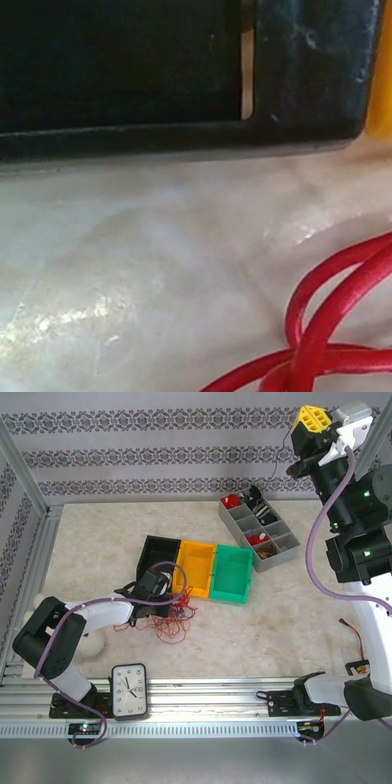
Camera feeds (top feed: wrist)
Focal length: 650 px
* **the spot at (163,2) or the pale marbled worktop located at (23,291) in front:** spot at (163,2)
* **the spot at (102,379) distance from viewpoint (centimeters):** 11.0
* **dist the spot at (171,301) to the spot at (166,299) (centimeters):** 0.1
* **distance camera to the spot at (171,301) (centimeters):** 11.1
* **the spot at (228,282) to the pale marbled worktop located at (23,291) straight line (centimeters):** 3.4
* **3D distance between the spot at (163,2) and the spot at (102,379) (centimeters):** 6.6
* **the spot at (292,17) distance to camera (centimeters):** 6.9
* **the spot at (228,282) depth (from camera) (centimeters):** 11.1
